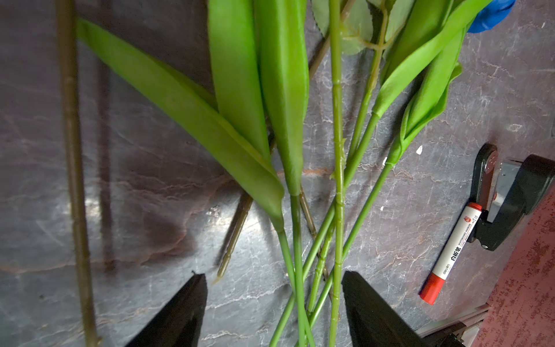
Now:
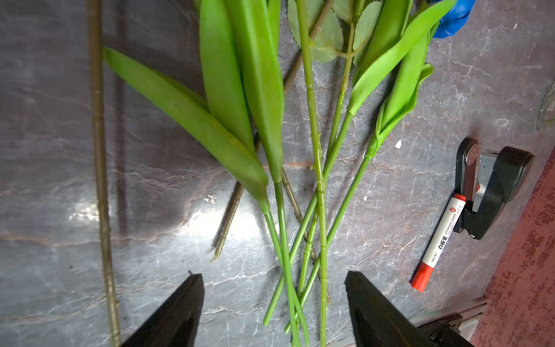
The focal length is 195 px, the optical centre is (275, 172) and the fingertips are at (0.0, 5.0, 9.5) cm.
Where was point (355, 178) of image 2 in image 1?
[375, 187]
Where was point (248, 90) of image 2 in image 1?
[266, 83]
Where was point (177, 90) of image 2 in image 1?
[177, 80]
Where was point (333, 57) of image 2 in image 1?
[360, 49]
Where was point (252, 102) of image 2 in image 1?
[270, 98]
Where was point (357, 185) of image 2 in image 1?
[376, 194]
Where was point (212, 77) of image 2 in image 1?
[222, 65]
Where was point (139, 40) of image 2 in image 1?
[129, 15]
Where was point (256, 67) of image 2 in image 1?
[281, 53]
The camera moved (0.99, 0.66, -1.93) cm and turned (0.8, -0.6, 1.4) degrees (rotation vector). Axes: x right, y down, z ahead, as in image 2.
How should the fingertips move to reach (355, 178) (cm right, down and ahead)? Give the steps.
In image 1: (375, 187)
Lens distortion: small
With the camera's turn undone = (375, 187) rotated by (-0.8, 0.6, -1.4) degrees = (378, 187)
Disparity in x = 378 - 355 = 23 px
Pixels from centre = 378 - 275 = 103 px
Depth = (focal length · move right - pixels from centre · move ahead) / disparity = (195 · 0.99 - 103 · (-1.93)) / 23 = (193.05 - (-198.79)) / 23 = 391.84 / 23 = 17.0 cm
Right of the camera = (x - centre x) · depth / focal length = (355 - 275) · 17.0 / 195 = 7.0 cm
Down from the camera = (y - centre y) · depth / focal length = (178 - 172) · 17.0 / 195 = 0.5 cm
Offset = (right, down, depth) - fingertips = (7.0, 0.5, 17.0) - (0.0, 5.0, 9.5) = (7.0, -4.5, 7.5) cm
Between the fingers? no
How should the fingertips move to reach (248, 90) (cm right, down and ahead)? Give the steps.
In image 1: (266, 83)
Lens distortion: small
With the camera's turn undone = (266, 83) rotated by (-0.8, 0.6, -1.4) degrees = (266, 87)
Disparity in x = 266 - 248 = 18 px
Pixels from centre = 266 - 275 = -9 px
Depth = (focal length · move right - pixels from centre · move ahead) / disparity = (195 · 0.99 - (-9) · (-1.93)) / 18 = (193.05 - 17.37) / 18 = 175.68 / 18 = 9.8 cm
Right of the camera ≈ -1.3 cm
Down from the camera ≈ -3.9 cm
Offset = (right, down, depth) - fingertips = (-1.3, -3.9, 9.8) - (0.0, 5.0, 9.5) = (-1.3, -8.9, 0.3) cm
Between the fingers? no
